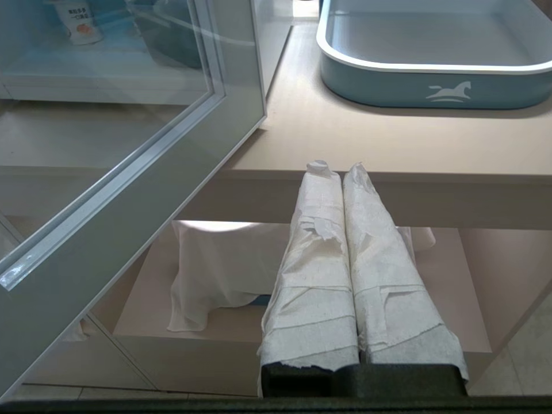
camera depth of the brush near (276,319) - no brush in this image
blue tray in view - yes
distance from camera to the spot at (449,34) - 0.637m
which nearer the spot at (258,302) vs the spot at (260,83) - the spot at (260,83)
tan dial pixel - can't see any tan dial
